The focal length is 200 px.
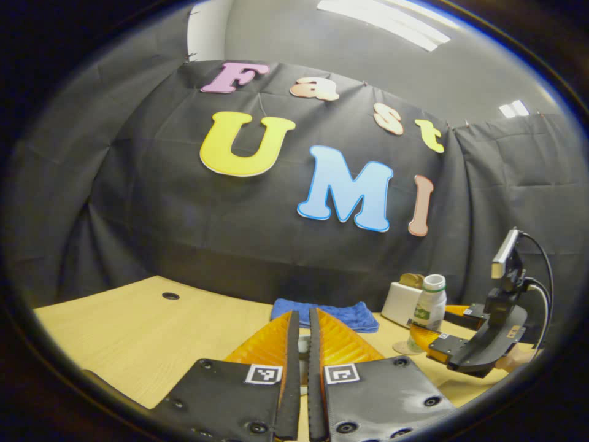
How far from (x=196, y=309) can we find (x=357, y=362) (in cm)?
59.1

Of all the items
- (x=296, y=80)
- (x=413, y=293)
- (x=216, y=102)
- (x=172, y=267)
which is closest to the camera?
(x=413, y=293)

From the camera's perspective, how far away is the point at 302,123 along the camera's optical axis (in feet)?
2.518

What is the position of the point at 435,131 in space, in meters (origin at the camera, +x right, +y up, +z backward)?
(0.896, 0.666, -0.890)

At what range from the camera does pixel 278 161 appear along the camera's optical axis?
2.348 ft

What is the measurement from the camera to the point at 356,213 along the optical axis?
0.725 metres

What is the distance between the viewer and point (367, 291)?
0.704 metres

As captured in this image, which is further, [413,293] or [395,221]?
[395,221]

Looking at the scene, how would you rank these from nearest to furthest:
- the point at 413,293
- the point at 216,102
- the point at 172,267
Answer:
the point at 413,293 → the point at 172,267 → the point at 216,102

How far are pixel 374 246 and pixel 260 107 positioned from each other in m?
0.859

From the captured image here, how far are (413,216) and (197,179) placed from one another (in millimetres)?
916

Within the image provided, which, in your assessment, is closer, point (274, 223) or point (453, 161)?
point (274, 223)

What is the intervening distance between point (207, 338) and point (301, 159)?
2.410 ft

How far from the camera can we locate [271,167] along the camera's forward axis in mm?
708

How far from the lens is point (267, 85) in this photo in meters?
0.788

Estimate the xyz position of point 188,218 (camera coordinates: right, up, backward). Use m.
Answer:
(-0.387, 0.014, -0.642)

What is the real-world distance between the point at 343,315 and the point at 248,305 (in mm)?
340

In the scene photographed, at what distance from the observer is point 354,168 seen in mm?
758

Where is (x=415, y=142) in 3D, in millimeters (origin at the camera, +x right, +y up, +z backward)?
(651, 493, -841)

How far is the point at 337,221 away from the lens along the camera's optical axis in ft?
2.330

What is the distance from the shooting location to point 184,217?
63.9cm

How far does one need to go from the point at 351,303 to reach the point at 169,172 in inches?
36.88

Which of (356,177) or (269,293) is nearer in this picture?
(269,293)
